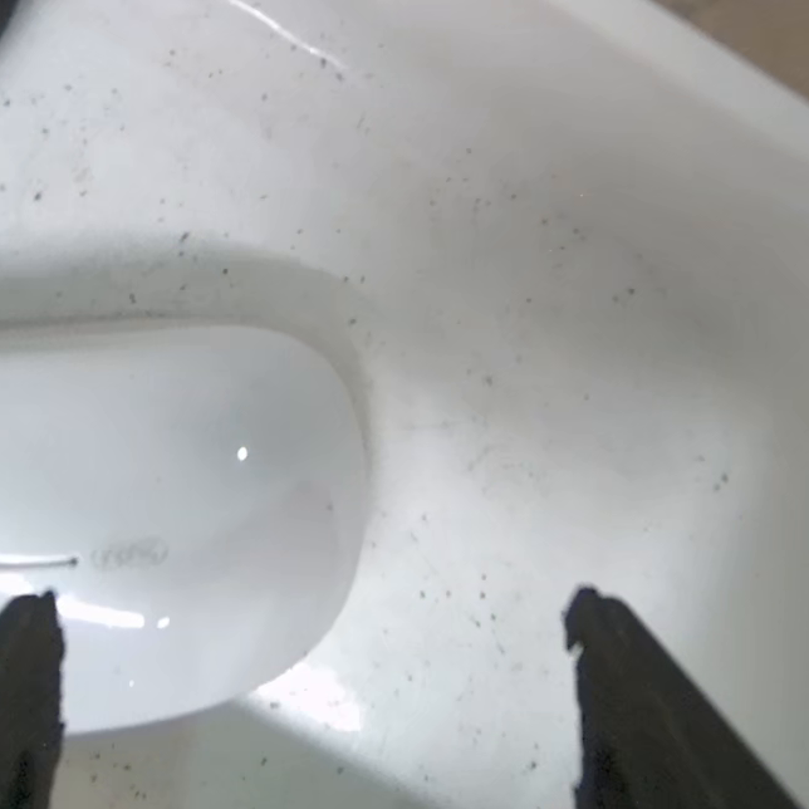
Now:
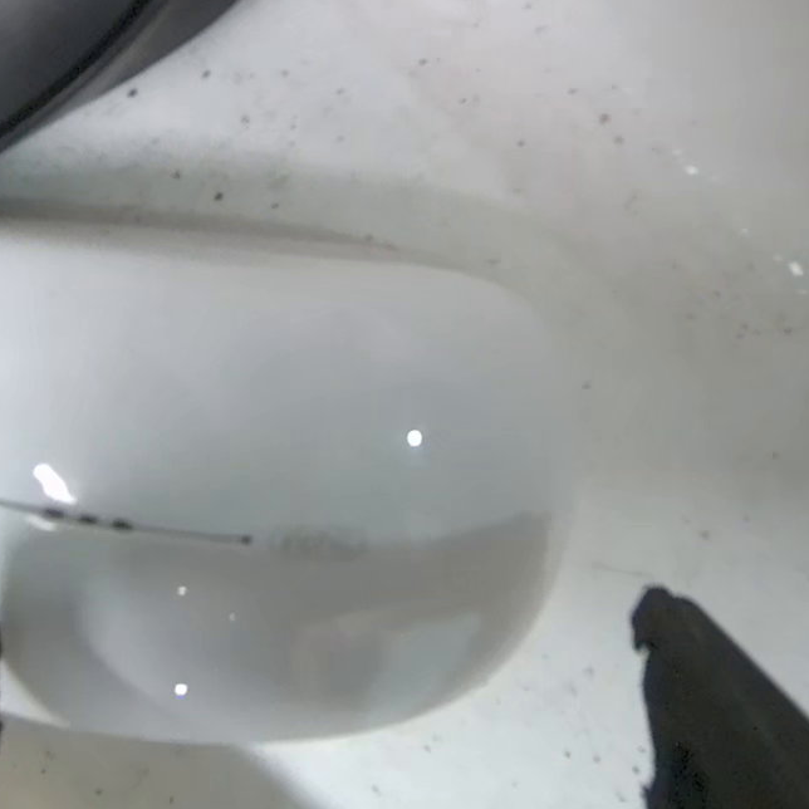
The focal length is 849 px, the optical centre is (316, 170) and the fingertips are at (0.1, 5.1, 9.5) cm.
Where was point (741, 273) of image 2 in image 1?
[464, 158]
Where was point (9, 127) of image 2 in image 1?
out of view
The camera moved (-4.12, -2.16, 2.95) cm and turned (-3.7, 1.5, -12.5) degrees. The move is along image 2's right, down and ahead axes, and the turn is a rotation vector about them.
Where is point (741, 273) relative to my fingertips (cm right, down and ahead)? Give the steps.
In image 1: (464, 158)
Lens distortion: small
Without the rotation = (464, 158) rotated by (3.7, -1.5, 12.5) degrees = (447, 134)
Parallax in x = 447 - 741 = -294 px
Pixels from centre = 447 - 316 = 131 px
Depth = (focal length · move right - pixels from centre · move ahead) / parallax = (849 · (-4.12) - 131 · 2.95) / (-294) = (-3497.88 - 386.45) / (-294) = -3884.33 / (-294) = 13.2 cm
Right of the camera = (x - centre x) · depth / focal length = (741 - 316) · 13.2 / 849 = 6.6 cm
Down from the camera = (y - centre y) · depth / focal length = (273 - 170) · 13.2 / 849 = 1.6 cm
From the fingertips = (right, down, depth) - fingertips = (6.6, 1.6, 13.2) - (0.1, 5.1, 9.5) = (6.5, -3.5, 3.7) cm
Would the fingertips close on that exact spot? no
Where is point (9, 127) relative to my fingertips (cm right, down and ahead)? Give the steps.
In image 1: out of view, so can't triangulate
Depth by eye ≈ 10.5 cm
Right of the camera = (x - centre x) · depth / focal length = (9 - 316) · 10.5 / 849 = -3.8 cm
Down from the camera = (y - centre y) · depth / focal length = (127 - 170) · 10.5 / 849 = -0.5 cm
From the fingertips = (right, down, depth) - fingertips = (-3.8, -0.5, 10.5) - (0.1, 5.1, 9.5) = (-3.9, -5.6, 1.0) cm
Would the fingertips close on that exact spot? no
